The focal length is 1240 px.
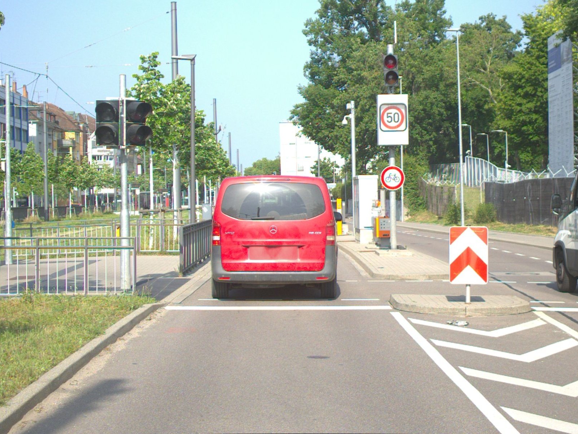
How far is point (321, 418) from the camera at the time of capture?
28.1ft

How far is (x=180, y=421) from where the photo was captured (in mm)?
8391

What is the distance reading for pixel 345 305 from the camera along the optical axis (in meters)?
17.7

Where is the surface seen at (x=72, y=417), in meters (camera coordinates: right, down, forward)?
(-1.48, 1.36, 8.49)

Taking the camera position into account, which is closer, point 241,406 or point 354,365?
point 241,406

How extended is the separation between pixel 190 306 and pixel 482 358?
6.48 metres

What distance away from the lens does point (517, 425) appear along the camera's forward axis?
8430 millimetres

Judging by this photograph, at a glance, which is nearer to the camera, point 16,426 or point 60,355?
point 16,426

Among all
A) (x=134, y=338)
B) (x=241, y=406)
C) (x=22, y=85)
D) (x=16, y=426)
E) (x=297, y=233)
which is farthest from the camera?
(x=22, y=85)

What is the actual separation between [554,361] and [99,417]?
4.99 meters

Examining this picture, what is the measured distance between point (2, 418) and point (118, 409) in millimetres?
1167

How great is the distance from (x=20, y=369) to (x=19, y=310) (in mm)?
6080

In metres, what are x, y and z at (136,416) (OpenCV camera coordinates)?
(-1.06, 1.38, 8.59)

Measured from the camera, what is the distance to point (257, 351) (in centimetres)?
1229

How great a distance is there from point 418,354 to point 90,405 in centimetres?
426

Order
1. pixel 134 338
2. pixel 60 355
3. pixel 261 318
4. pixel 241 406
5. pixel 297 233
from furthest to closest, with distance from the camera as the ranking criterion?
pixel 297 233
pixel 261 318
pixel 134 338
pixel 60 355
pixel 241 406

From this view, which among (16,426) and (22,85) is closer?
(16,426)

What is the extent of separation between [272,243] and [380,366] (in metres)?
6.08

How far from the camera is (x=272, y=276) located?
1738 centimetres

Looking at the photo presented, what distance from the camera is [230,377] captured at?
1062 centimetres

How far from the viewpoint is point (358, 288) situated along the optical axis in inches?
817

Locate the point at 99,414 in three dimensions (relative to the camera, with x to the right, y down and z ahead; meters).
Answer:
(-1.31, 1.36, 8.62)

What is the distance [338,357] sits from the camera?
11.8 metres
